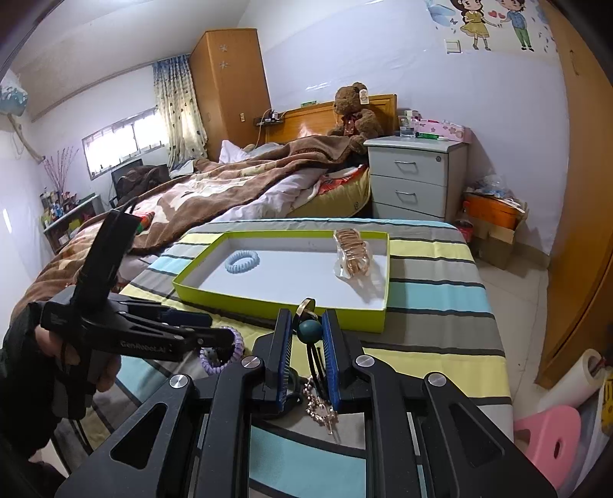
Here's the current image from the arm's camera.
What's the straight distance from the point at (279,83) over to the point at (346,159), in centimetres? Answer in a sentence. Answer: Going straight from the point at (279,83) to the point at (346,159) covers 144.9 cm.
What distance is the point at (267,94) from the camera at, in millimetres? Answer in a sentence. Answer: Seen from the camera, the point at (267,94) lies at a depth of 2000 mm.
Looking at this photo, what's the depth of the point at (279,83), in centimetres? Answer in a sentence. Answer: Relative to the camera, the point at (279,83) sits at a depth of 182.4 cm.
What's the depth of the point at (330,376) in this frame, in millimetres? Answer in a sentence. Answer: From the lens, the point at (330,376) is about 78 mm away.
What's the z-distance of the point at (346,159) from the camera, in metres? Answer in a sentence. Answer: In camera coordinates, the point at (346,159) has a depth of 1.126 m.
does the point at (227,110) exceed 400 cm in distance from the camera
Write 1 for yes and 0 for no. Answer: 0
